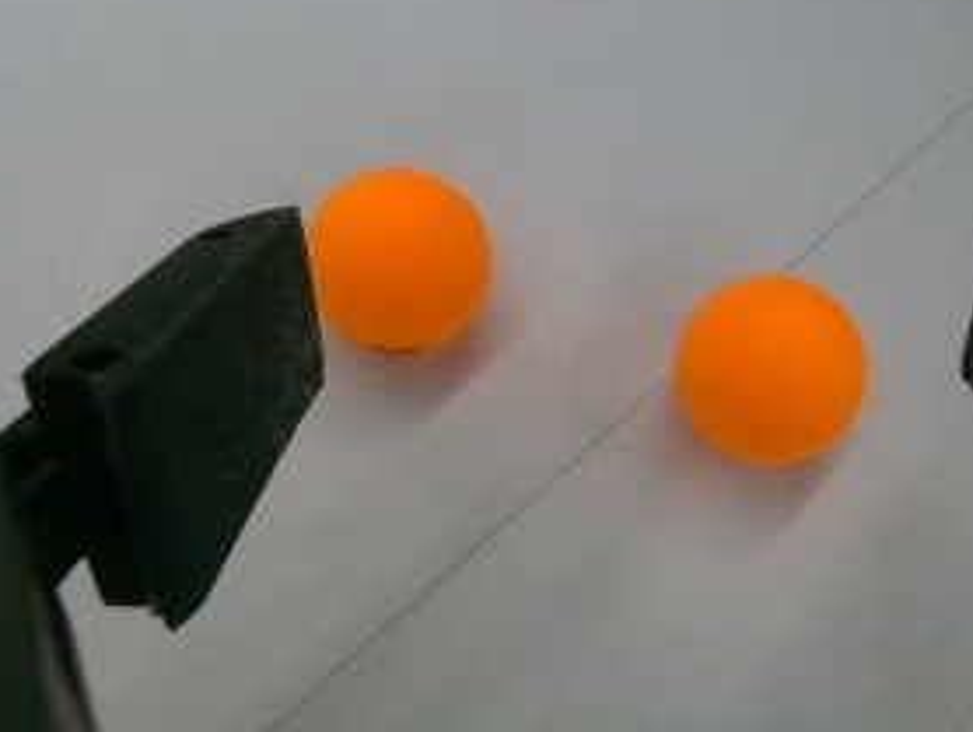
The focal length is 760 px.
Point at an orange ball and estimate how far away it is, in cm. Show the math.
Location: (771, 358)
Endpoints: (771, 274), (771, 464)
Span in pixels = 464 - 274 = 190 px
Real span ~ 3.8 cm
Depth = focal length * real span / span in pixels = 760 * 3.8 / 190 = 15.2 cm
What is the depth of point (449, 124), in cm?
21.1
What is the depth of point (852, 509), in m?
0.17
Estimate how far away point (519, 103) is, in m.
0.22
